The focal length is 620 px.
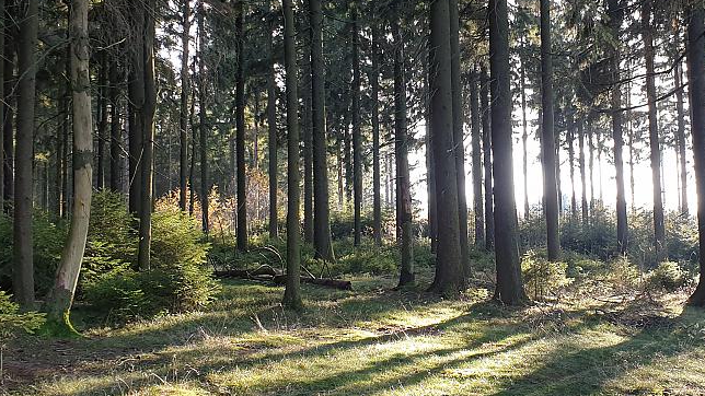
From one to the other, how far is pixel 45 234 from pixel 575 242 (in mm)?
22880

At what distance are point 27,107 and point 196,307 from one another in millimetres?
4287

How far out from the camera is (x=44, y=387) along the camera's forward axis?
257 inches

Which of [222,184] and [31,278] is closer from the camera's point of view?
[31,278]

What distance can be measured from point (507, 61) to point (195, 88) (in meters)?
6.60

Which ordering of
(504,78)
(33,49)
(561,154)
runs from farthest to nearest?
(561,154)
(504,78)
(33,49)

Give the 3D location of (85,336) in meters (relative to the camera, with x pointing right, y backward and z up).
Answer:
(-3.54, -9.20, -1.85)

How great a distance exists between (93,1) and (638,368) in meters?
10.2

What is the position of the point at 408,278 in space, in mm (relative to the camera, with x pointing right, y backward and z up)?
(1428, -15327, -1961)

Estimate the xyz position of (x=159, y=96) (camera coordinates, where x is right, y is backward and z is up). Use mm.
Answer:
(-4064, -14052, 2204)

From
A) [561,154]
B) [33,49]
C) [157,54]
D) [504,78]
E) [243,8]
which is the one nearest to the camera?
[33,49]

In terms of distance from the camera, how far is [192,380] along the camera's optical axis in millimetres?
6981

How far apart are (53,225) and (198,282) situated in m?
2.82

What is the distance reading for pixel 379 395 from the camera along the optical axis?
6497 millimetres

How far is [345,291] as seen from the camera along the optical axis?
583 inches

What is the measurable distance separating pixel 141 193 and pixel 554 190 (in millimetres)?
12151

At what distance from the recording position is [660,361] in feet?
27.1

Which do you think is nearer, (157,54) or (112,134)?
(157,54)

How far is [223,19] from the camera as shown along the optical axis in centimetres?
1003

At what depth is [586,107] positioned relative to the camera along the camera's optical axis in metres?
16.2

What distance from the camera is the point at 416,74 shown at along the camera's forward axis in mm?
17509

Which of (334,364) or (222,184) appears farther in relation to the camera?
(222,184)

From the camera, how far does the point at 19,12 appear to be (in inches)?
481
